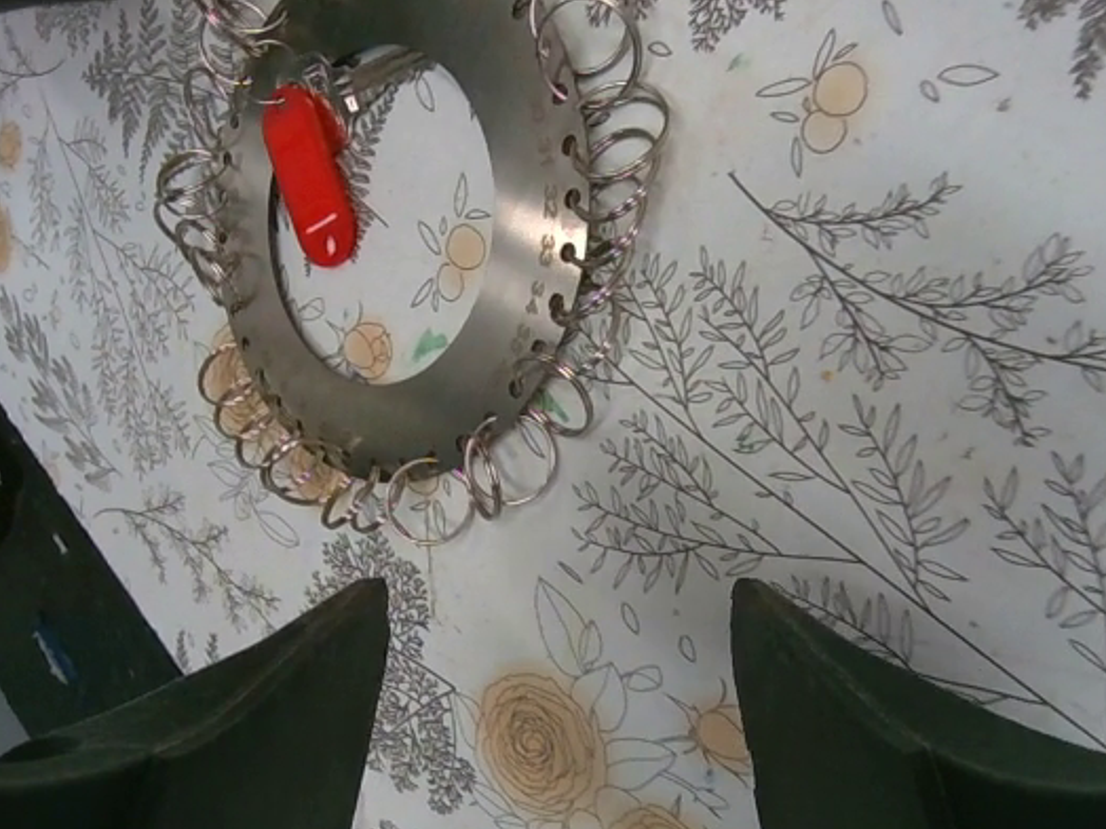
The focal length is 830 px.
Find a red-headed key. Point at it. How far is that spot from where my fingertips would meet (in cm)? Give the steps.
Where the fingertips would meet: pixel (556, 597), depth ≈ 14.9 cm
Red-headed key: pixel (302, 133), depth ≈ 22.5 cm
Ahead = object depth - fingertip depth = 22.5 - 14.9 = 7.6 cm
Right of the fingertips ≈ -7.0 cm
Down from the fingertips ≈ -11.7 cm
Straight-line distance = √(ahead² + right² + down²) = √(7.6² + (-7.0)² + (-11.7)²) = 15.6 cm
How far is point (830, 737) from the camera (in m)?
0.09
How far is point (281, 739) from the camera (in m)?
0.10
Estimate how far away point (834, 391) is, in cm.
16.2
